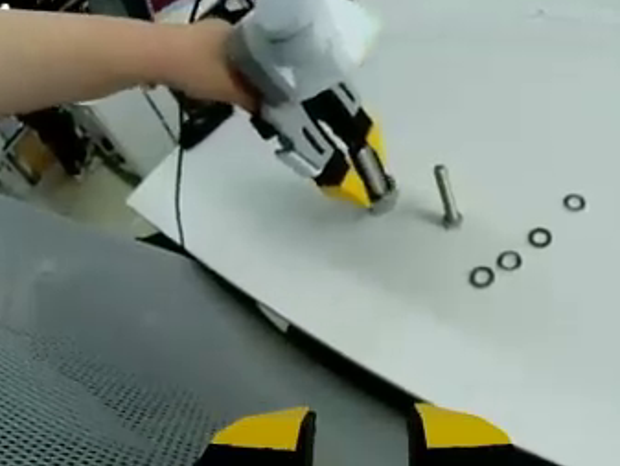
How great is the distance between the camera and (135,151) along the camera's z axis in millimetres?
2344

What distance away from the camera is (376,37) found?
613mm

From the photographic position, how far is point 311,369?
0.975ft

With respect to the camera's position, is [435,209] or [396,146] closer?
[435,209]

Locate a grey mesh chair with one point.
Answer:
[39, 424]

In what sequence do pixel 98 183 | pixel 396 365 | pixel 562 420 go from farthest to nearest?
1. pixel 98 183
2. pixel 396 365
3. pixel 562 420

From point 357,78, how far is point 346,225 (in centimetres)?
28.6

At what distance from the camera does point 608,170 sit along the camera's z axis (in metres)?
0.263

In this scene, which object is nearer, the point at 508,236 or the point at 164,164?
the point at 508,236

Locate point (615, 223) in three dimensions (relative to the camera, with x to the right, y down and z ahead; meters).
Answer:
(0.235, -0.008, 0.233)

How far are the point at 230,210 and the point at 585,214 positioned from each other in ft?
1.218

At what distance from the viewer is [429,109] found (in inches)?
16.39

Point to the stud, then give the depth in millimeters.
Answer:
(446, 194), 282 millimeters

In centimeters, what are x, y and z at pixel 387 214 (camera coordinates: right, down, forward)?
(6.9, -1.7, 34.4)

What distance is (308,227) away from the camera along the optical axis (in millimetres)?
378

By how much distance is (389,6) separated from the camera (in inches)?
27.83

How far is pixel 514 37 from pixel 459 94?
0.169 m

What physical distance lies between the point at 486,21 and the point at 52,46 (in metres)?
0.592

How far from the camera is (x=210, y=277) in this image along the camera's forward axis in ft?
1.365
